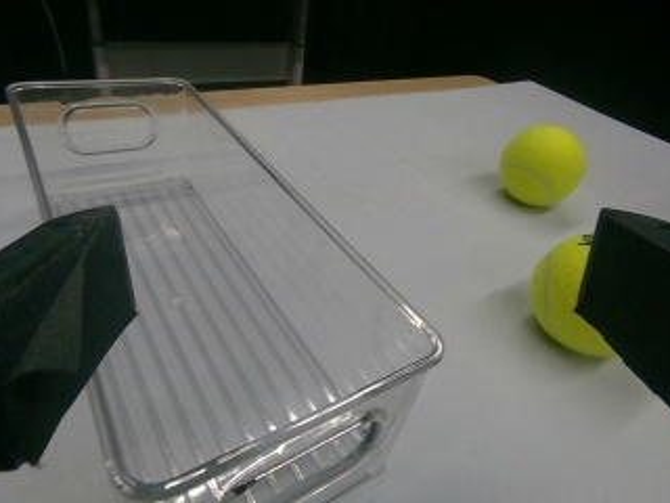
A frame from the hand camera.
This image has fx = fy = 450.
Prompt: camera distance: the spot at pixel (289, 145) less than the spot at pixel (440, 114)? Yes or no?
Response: yes

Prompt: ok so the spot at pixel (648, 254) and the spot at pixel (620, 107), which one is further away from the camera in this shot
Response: spot at pixel (620, 107)

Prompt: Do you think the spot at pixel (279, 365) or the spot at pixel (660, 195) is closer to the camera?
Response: spot at pixel (279, 365)

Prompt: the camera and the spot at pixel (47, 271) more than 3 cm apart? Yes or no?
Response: yes

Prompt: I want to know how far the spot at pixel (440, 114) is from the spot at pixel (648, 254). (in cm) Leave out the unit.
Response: 50.9

